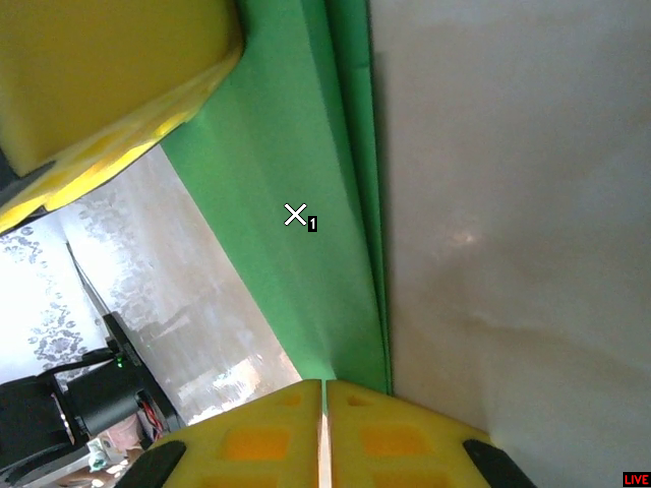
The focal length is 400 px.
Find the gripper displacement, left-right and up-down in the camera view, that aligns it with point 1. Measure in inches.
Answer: 0.3 inches to the left; 1.7 inches up
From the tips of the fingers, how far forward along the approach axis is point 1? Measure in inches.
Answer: 0.3 inches
